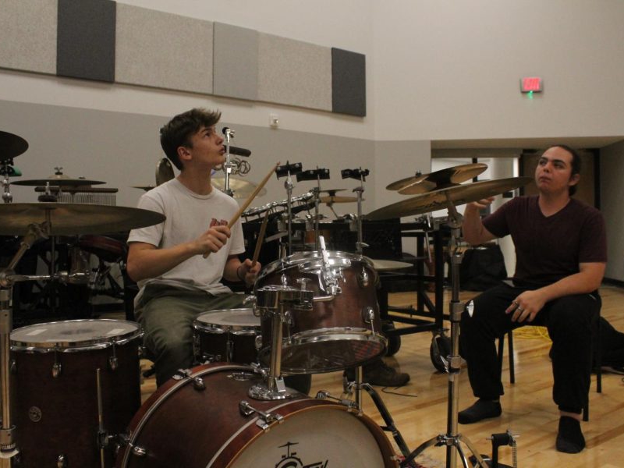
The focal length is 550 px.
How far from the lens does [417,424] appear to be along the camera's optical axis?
2.56m

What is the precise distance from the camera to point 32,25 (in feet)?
17.2

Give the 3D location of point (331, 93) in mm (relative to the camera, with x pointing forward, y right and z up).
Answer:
(7308, 266, 1876)

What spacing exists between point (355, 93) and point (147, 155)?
3.09 m

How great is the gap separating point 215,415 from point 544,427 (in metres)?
1.84

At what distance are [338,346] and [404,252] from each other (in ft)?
19.8

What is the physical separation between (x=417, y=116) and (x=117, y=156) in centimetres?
424

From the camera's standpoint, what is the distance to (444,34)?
25.8 feet

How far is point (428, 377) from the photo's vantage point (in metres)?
3.43

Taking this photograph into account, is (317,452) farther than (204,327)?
No

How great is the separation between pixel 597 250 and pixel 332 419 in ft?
5.63

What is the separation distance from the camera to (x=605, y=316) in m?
5.67

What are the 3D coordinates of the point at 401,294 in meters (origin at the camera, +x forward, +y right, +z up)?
(7.36, 1.20, -0.81)

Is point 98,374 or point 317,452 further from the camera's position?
point 98,374

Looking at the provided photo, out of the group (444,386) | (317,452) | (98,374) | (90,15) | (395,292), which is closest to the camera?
(317,452)

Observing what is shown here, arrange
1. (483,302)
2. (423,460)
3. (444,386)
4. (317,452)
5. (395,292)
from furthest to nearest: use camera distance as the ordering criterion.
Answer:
(395,292)
(444,386)
(483,302)
(423,460)
(317,452)

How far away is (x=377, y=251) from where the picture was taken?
3.90 metres

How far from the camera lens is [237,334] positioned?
72.4 inches

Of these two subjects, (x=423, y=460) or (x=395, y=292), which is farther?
(x=395, y=292)

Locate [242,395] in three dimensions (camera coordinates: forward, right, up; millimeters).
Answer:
(1406, -178, -418)

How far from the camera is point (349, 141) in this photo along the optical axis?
7490 millimetres

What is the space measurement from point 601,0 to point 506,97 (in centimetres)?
195

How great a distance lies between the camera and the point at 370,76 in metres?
7.70
